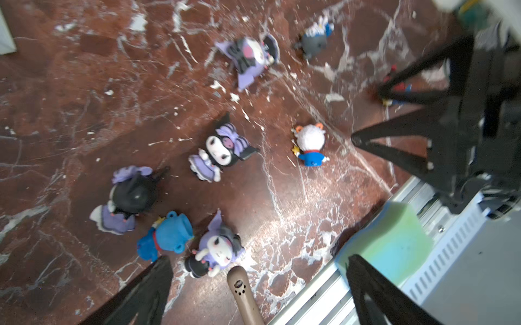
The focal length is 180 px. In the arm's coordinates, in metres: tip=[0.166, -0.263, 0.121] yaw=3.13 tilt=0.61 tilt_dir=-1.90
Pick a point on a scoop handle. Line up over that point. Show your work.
Scoop handle: at (242, 290)
Spot straight below the gripper: (235, 222)
Gap right in the picture ≈ 0.007 m
Gap up in the picture ≈ -0.063 m
Picture right, in the arm's axes = (cos(yaw), sin(yaw)) = (cos(3.13), sin(3.13)) = (-1.000, 0.012)
Picture up, in the arm's axes = (-sin(yaw), cos(yaw)) = (-0.012, -1.000)
Move = gap right × picture right + gap up × picture up = 0.007 × (-1.000, 0.012) + (-0.063) × (-0.012, -1.000) = (-0.006, 0.063) m
New position = tip + move = (0.166, -0.263) + (-0.006, 0.063) = (0.160, -0.200) m
Length of the move = √((-0.006)² + 0.063²) = 0.063 m
Lined up to begin with (within 0.02 m)? 0.063 ≥ 0.02, so no
